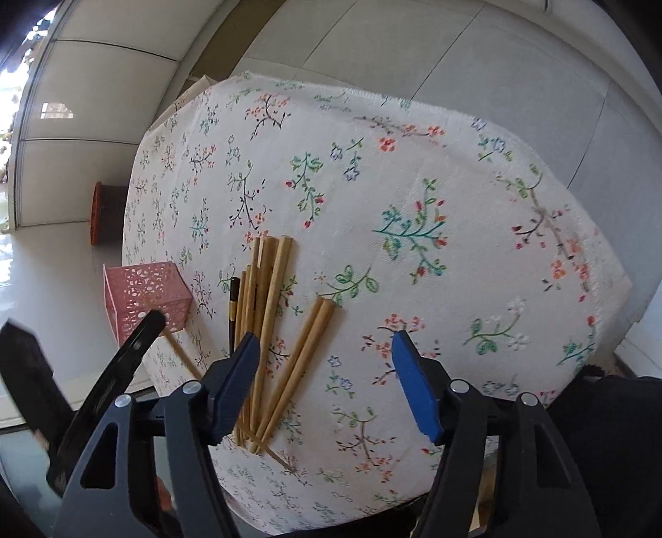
Query: Not the pixel distance, the real one: how far is the spot at (x=250, y=414) from the chopsticks at (x=265, y=315)? Tell me briefly.
Result: Approximately 128 millimeters.
Query: What's the distance to the chopsticks at (x=265, y=315) from the camera position? Tell me briefly.
Result: Looks like 199 millimeters.
Query: how far apart the spot at (x=301, y=201) and the spot at (x=145, y=188)
Tell me briefly.
Result: Estimated: 346 millimeters.
Query: Camera distance of the spot at (x=250, y=414)? Tell me briefly.
Result: That's 236 millimeters.
Query: Is the spot at (x=125, y=324) in excess of 400 millimeters from the lens? (Y/N)
Result: N.
Query: How far would I have to move to get from the spot at (x=458, y=207) to the spot at (x=507, y=287) in a straight line? Tell me briefly.
Result: ~50 millimeters
Query: nearer the camera? the spot at (x=346, y=366) or the spot at (x=458, y=207)
Tell me briefly.
Result: It looks like the spot at (x=458, y=207) is nearer.
